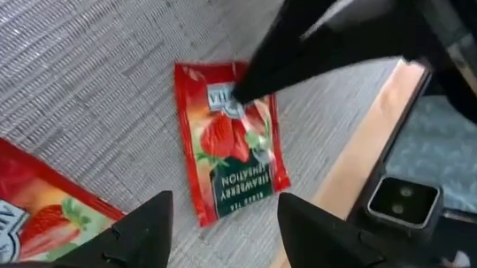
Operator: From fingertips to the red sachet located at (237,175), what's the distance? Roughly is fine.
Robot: It measures 51 millimeters.
